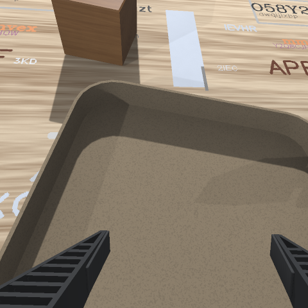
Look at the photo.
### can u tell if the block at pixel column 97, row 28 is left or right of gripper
Left

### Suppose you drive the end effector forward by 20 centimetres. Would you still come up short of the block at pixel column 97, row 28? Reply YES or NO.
NO

